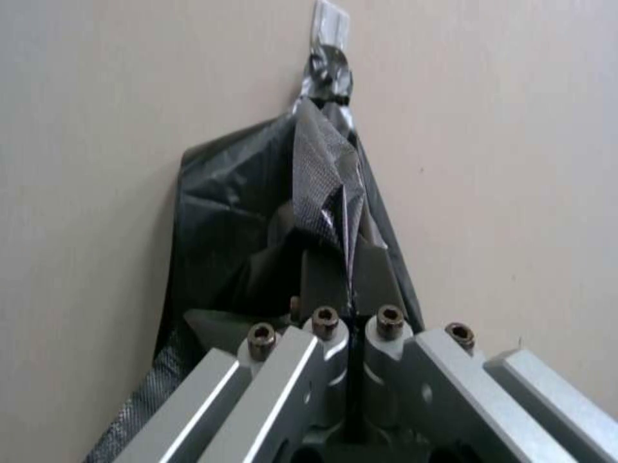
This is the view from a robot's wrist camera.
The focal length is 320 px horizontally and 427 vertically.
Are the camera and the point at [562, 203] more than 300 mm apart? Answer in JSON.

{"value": true}

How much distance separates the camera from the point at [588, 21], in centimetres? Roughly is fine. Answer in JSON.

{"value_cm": 57}

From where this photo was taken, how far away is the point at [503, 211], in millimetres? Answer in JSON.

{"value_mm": 499}

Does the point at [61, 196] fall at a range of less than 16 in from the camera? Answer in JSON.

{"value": true}

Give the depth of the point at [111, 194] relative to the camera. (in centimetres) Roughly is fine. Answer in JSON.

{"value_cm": 29}

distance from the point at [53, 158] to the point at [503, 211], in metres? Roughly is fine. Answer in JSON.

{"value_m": 0.58}

